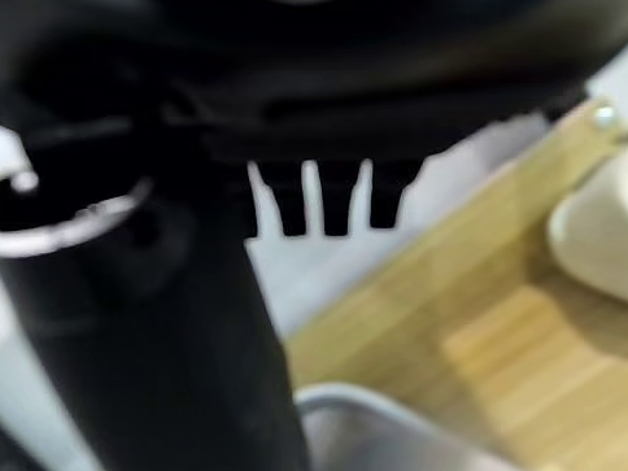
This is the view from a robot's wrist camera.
ok so the spot at pixel (513, 14) and the spot at pixel (188, 205), which one is further away from the camera in this shot
Answer in a sentence. The more distant is the spot at pixel (188, 205).
Straight-line distance, the spot at pixel (513, 14) to the spot at pixel (539, 66)? Tell me briefly. About 1.0 cm.
Would the spot at pixel (539, 66) be more than 10 cm from the camera in this shot? Yes or no? no
Give the depth of the spot at pixel (60, 229) relative to the camera. Tell me briefly. About 6.3 cm from the camera.
How far are the spot at pixel (188, 205) and the spot at pixel (20, 122) from each other? Tell me briefly. Approximately 2.9 cm.
Depth estimate for the spot at pixel (20, 122), please. Answer in a sentence. It's 6.4 cm away.
